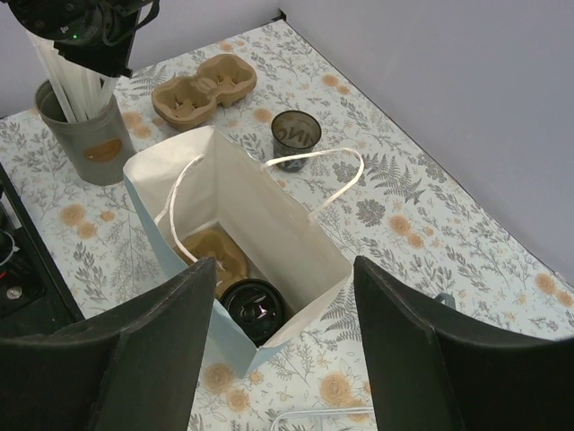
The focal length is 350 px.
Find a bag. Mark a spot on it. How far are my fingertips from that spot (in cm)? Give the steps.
Where the fingertips would meet: at (284, 264), depth: about 14.9 cm
Bag: at (220, 186), depth: about 46.5 cm
Forward = object depth - fingertip depth = 46.5 - 14.9 = 31.6 cm
Right of the fingertips: about -8.7 cm
Down from the fingertips: about -6.3 cm
Distance = sqrt(forward^2 + right^2 + down^2) = sqrt(31.6^2 + (-8.7)^2 + (-6.3)^2) = 33.4 cm
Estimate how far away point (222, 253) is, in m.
0.553
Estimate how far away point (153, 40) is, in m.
0.772
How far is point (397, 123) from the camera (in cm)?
79.9
